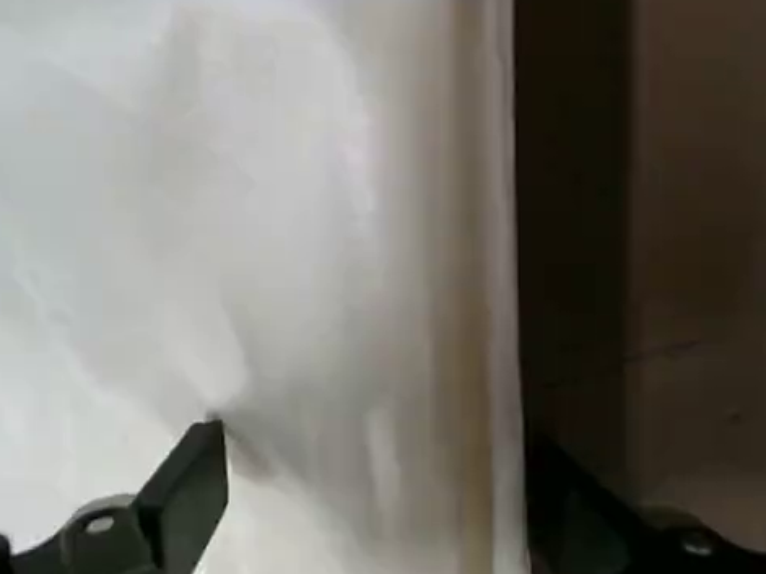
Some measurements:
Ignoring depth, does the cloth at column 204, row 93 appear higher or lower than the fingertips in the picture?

Higher.

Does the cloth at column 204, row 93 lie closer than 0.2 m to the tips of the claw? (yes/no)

Yes.

